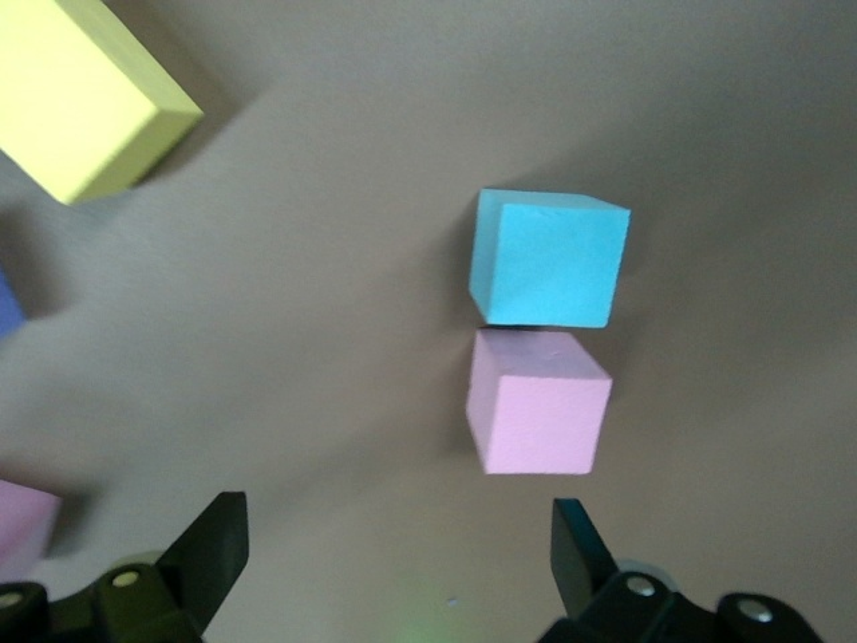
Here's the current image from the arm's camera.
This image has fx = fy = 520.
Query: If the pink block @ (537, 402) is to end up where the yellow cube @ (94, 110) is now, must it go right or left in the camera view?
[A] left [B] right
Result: A
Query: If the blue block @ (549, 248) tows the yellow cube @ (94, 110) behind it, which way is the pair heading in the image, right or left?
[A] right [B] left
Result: A
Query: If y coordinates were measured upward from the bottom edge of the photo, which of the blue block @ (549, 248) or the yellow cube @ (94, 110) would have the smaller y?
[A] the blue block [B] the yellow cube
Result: A
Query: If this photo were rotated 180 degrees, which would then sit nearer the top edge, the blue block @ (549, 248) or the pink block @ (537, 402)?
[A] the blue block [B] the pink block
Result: B
